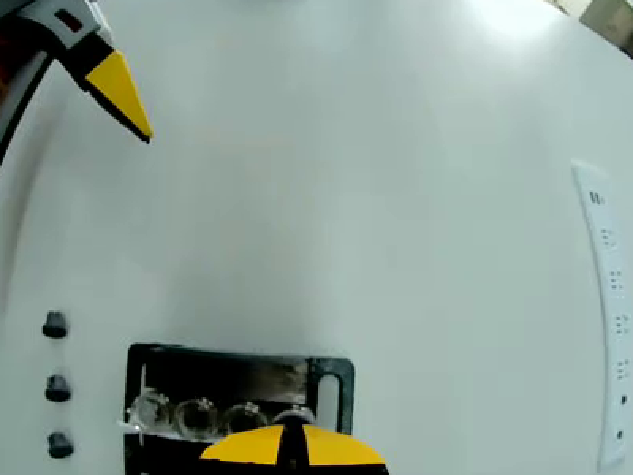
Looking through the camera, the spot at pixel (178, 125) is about 24 centimeters away.
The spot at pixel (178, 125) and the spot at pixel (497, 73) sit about 33 centimeters from each other.
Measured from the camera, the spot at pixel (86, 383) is 16 centimeters away.
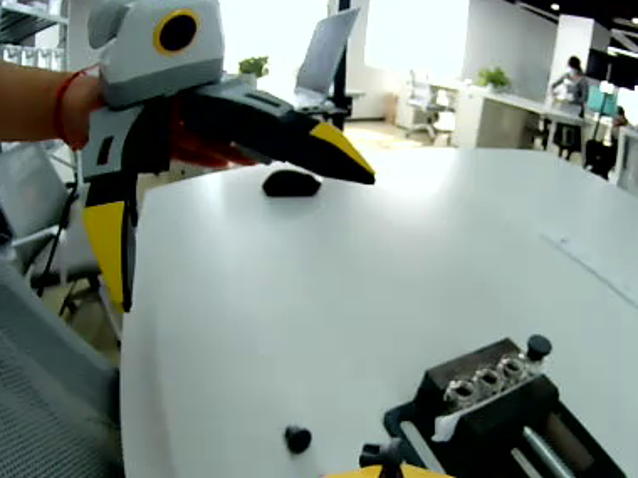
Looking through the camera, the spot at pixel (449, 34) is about 442 centimeters away.
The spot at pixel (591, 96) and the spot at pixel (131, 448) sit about 452 centimeters from each other.
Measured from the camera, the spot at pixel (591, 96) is 292 centimeters away.
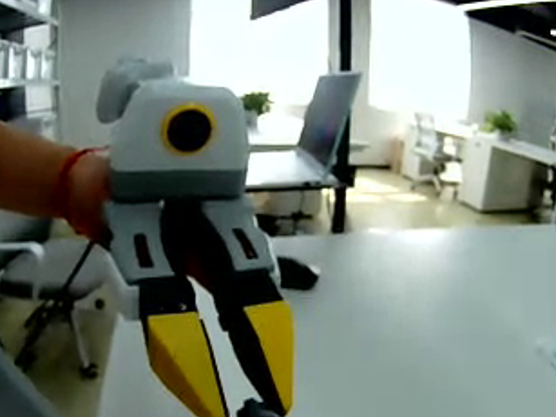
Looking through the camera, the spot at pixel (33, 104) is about 260 centimeters away.
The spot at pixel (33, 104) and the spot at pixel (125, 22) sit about 162 centimeters from each other.
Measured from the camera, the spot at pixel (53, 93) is 276 centimeters away.
